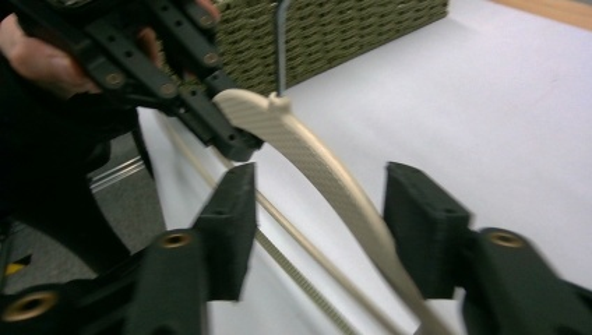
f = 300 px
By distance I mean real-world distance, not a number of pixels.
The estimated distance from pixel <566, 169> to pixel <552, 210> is 1.7 inches.
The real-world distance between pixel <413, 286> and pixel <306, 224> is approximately 6.8 inches.
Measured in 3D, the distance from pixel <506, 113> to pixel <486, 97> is 1.1 inches.
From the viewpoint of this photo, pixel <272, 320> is 8.3 inches away.
